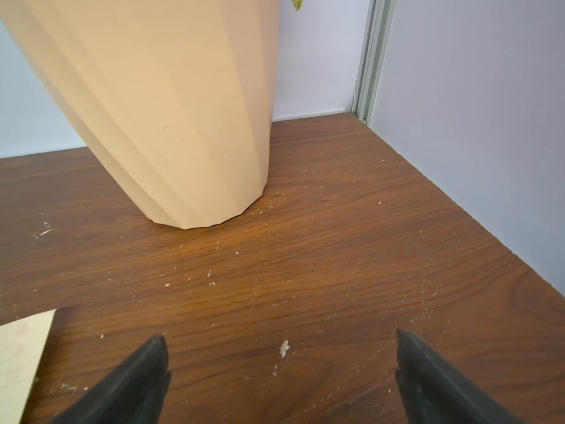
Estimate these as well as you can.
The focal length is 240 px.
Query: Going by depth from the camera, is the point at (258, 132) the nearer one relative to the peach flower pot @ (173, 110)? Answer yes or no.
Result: no
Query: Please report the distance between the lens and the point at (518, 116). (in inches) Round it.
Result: 11 inches, roughly.
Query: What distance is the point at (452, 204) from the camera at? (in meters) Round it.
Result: Close to 0.32 meters.
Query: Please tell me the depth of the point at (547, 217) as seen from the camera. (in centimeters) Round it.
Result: About 28 centimeters.
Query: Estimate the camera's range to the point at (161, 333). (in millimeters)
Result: The camera is 183 millimeters from the point at (161, 333).
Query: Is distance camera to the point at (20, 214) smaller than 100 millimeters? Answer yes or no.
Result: no
